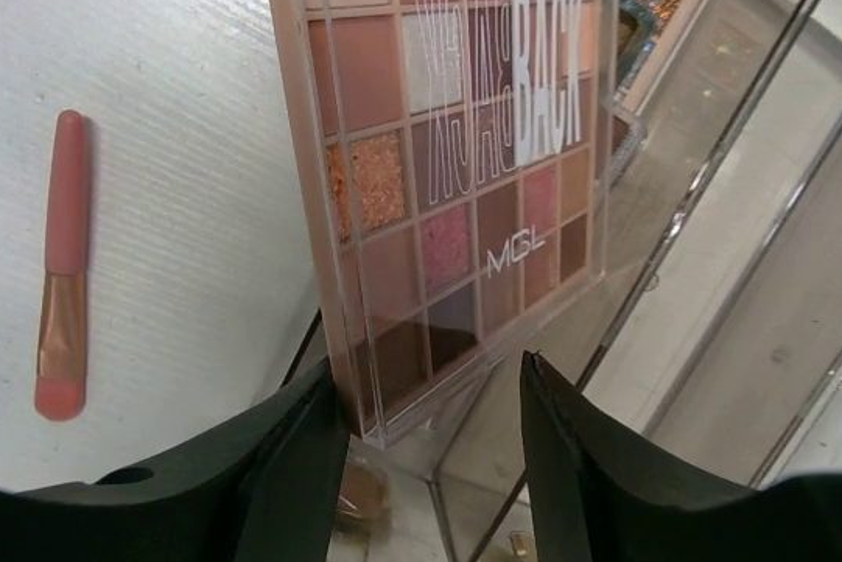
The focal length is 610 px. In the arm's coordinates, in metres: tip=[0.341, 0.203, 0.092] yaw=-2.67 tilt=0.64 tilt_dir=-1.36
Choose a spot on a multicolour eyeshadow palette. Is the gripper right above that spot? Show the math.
Multicolour eyeshadow palette: pixel (442, 41)
Going straight down, the gripper lands at: (436, 368)
Error right in the image ≈ 0.000 m
Error up in the image ≈ 0.072 m
Image right, in the arm's axes = (cos(yaw), sin(yaw)) = (cos(-2.67), sin(-2.67)) = (-0.891, -0.454)
Image up, in the arm's axes = (-sin(yaw), cos(yaw)) = (0.454, -0.891)
Move = error right × image right + error up × image up = 0.000 × (-0.891, -0.454) + 0.072 × (0.454, -0.891) = (0.033, -0.064) m
New position = tip + move = (0.341, 0.203) + (0.033, -0.064) = (0.374, 0.139) m
Length of the move = √(0.033² + (-0.064)²) = 0.072 m
Lined up (within 0.02 m)? 0.072 ≥ 0.02, so no
